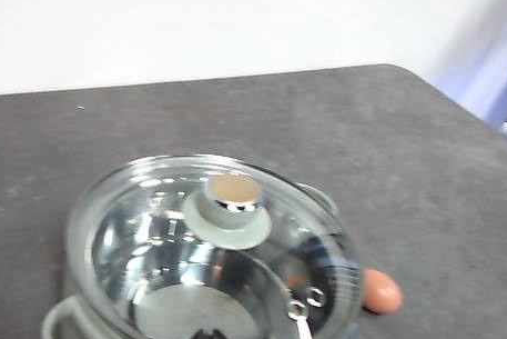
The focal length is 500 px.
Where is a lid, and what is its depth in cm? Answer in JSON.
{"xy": [201, 275], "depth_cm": 52.7}
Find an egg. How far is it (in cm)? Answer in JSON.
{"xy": [381, 299], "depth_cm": 55.4}
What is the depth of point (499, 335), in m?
0.58
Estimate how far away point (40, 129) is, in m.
0.70
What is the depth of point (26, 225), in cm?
56.6
